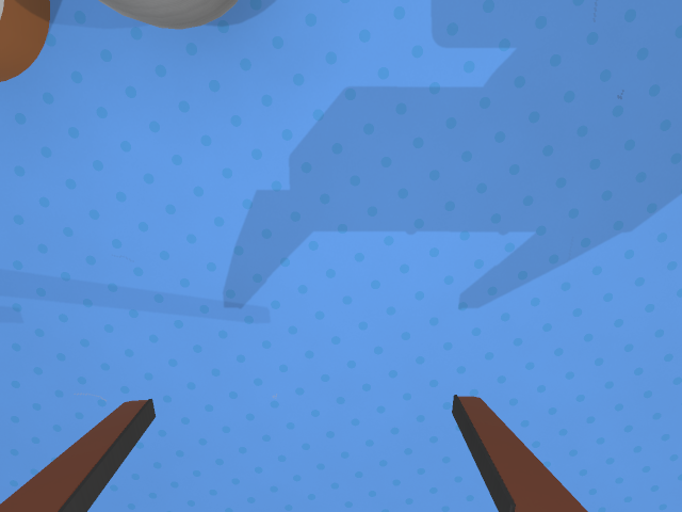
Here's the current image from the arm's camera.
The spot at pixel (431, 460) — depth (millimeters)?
151 millimeters.

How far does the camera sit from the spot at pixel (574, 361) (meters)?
0.139 meters.

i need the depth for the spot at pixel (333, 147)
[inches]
4.6 inches.

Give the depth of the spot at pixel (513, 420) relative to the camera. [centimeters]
14.6 centimeters.

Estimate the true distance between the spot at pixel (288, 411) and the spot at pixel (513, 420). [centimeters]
10.4 centimeters.

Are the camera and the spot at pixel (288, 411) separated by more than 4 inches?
Yep.

